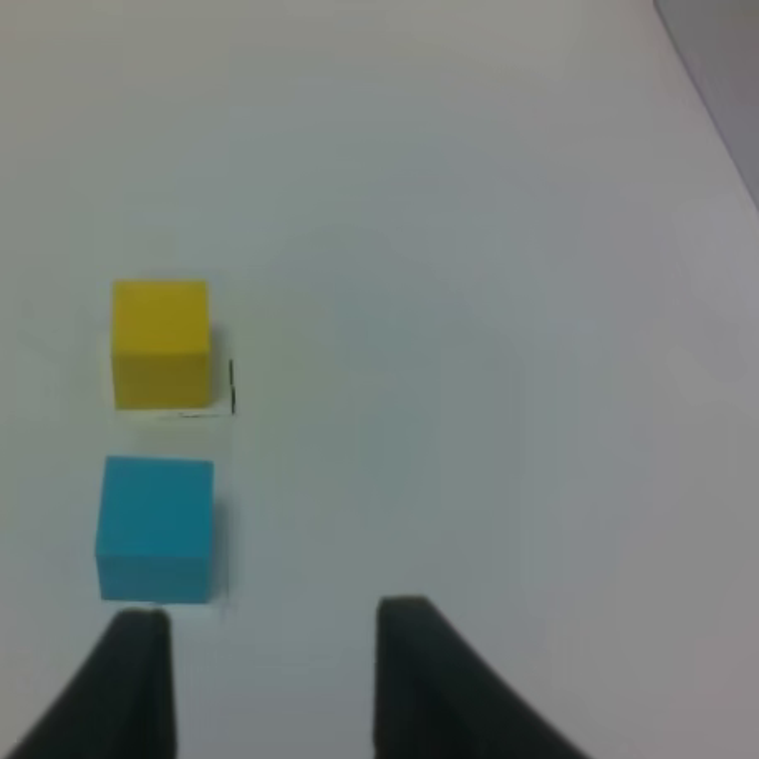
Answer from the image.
[request] If arms enter from the left and right edges of the photo and the nearer arm always does the grasp, should the left arm take the yellow cube at column 159, row 323?
[reply] yes
[request] To push the blue cube at column 156, row 504 off the nearer of the photo's left and right edges, which side of it do I poke, right or left?
[reply] right
[request] If the robot shifts sideways to the camera's right, does it go away from or toward the blue cube at column 156, row 504?
[reply] away from
